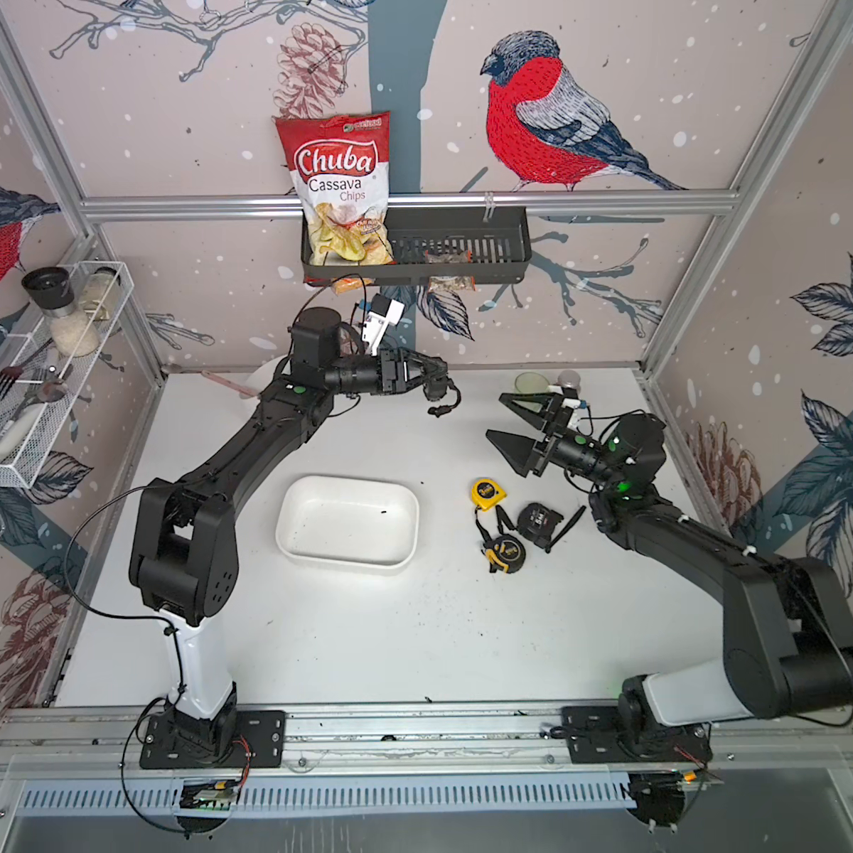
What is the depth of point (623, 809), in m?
0.697
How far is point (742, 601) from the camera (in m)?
0.457
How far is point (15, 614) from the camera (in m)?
0.804
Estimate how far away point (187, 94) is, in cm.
82.8
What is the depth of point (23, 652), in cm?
81.2
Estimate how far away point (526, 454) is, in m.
0.799
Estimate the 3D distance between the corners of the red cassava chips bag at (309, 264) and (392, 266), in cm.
14.6
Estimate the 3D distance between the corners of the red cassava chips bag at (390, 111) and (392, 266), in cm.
23.8
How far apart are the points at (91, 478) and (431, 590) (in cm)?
68.7
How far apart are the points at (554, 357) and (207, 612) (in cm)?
102.0
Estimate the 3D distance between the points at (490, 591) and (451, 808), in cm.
31.3
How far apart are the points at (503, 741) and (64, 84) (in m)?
1.201
